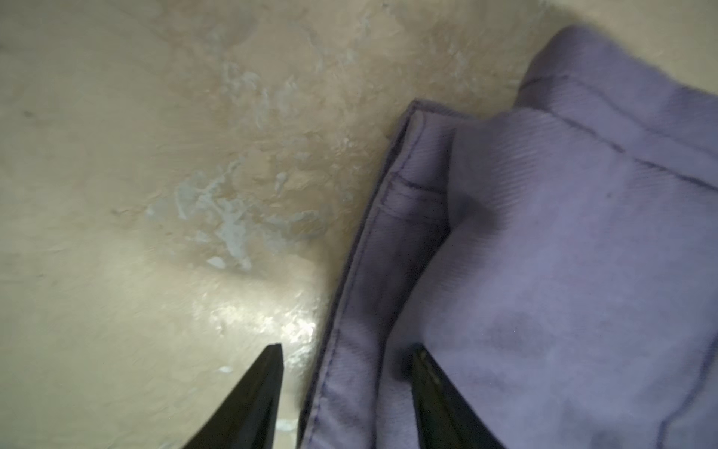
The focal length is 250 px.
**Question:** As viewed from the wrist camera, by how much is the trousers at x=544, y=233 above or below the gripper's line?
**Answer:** Up: 1.8 inches

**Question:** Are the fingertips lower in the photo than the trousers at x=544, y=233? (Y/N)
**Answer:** Y

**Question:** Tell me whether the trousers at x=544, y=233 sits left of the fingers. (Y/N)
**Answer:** N

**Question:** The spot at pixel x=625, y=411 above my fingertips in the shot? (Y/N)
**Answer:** N

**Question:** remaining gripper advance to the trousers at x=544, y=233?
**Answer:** 0.5 inches

